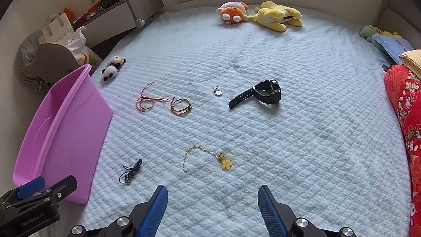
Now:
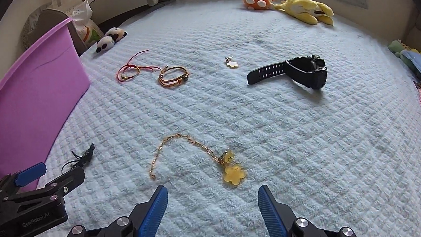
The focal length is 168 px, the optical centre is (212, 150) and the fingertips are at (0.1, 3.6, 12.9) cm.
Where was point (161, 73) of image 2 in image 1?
[172, 104]
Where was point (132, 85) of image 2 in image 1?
[152, 115]
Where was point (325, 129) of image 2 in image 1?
[278, 131]
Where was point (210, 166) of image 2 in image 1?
[214, 161]
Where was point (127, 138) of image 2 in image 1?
[163, 152]
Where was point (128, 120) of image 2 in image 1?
[159, 141]
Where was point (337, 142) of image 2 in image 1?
[286, 138]
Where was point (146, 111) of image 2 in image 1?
[170, 133]
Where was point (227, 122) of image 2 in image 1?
[220, 136]
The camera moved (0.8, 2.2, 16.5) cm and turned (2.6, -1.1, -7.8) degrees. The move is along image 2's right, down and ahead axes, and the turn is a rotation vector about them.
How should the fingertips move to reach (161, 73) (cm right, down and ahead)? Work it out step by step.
Same point in image 1: (172, 104)
Lens distortion: too large to triangulate
Estimated depth ≈ 26.7 cm
Right of the camera ≈ -9.1 cm
Down from the camera ≈ -13.7 cm
Offset = (right, down, depth) − fingertips = (-9.1, -13.7, 26.7) − (0.1, 3.6, 12.9) = (-9.2, -17.3, 13.8) cm
Is that point where the fingertips would close? no
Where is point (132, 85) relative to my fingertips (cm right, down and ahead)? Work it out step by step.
Same point in image 1: (152, 115)
Lens distortion: too large to triangulate
Estimated depth ≈ 26.5 cm
Right of the camera ≈ -14.7 cm
Down from the camera ≈ -11.7 cm
Offset = (right, down, depth) − fingertips = (-14.7, -11.7, 26.5) − (0.1, 3.6, 12.9) = (-14.8, -15.3, 13.6) cm
Is that point where the fingertips would close? no
